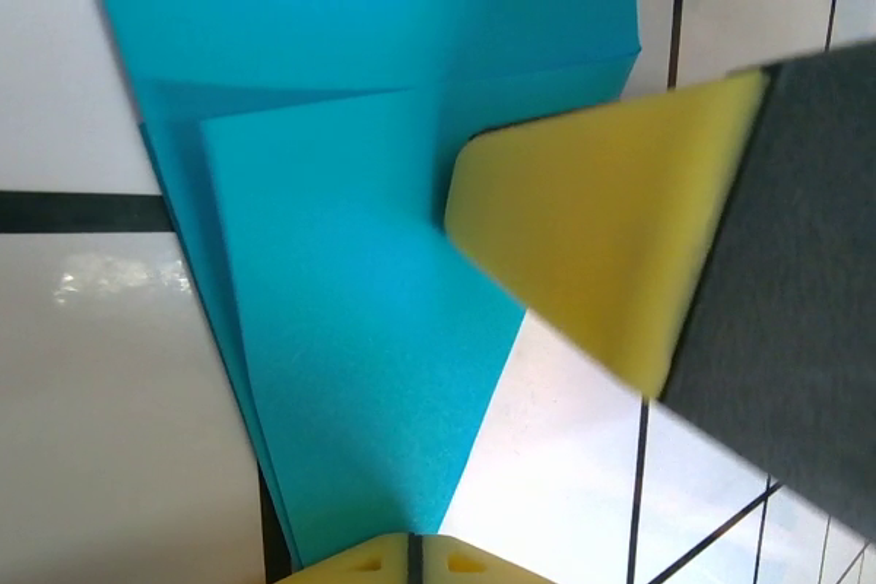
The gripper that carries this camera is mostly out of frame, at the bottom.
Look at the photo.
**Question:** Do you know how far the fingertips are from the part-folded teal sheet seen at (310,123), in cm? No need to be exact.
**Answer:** 7 cm

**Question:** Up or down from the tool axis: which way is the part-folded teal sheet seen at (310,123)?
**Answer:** up

